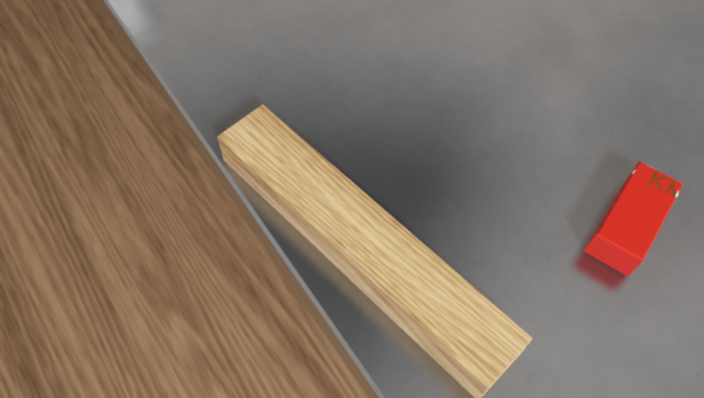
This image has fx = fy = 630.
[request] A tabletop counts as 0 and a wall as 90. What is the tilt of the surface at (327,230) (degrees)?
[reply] 1 degree
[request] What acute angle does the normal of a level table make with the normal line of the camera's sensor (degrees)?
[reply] 31 degrees
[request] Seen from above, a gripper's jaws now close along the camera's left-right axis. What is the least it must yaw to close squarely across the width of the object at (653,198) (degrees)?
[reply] 34 degrees
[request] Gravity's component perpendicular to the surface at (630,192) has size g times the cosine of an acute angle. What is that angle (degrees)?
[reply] 0 degrees
